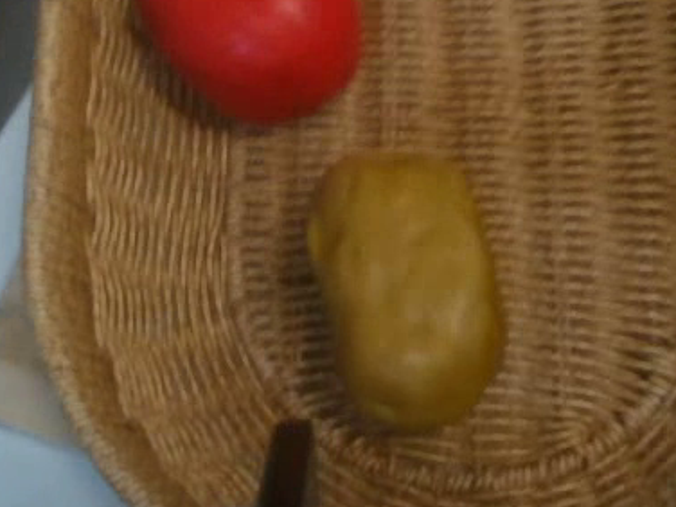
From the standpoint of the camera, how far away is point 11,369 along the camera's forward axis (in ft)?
1.306

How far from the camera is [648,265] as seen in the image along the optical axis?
0.360 m

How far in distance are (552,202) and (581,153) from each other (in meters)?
0.020

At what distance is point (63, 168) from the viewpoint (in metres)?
0.343

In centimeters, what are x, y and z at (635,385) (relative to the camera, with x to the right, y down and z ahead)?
(9.6, 4.3, 34.9)

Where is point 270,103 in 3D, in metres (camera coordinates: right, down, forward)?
(-0.023, -0.052, 0.373)

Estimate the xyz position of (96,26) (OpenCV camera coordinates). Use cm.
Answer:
(-8.1, -7.7, 36.9)

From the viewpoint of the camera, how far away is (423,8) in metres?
0.399

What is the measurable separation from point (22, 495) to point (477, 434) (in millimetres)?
162

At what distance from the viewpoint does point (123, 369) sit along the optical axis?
0.342 m

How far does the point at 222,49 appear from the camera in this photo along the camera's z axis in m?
0.348

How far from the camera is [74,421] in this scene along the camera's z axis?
31.4 cm

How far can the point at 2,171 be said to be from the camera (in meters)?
0.421

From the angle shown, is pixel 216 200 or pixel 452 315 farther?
pixel 216 200

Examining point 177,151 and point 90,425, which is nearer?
point 90,425

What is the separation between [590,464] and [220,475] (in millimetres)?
116

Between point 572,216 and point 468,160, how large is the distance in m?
0.041

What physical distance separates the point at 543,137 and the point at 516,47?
0.036 metres

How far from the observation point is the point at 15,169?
1.379 feet

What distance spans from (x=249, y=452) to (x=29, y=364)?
3.89 inches
